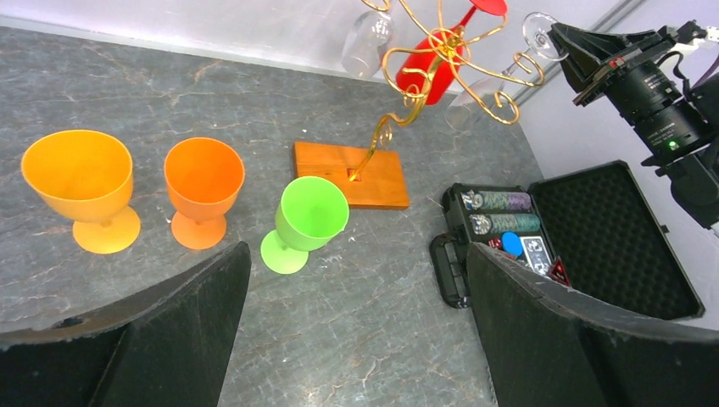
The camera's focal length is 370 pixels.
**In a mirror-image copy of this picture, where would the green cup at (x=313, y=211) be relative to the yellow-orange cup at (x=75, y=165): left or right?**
left

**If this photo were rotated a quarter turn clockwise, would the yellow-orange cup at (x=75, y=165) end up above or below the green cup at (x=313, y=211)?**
above

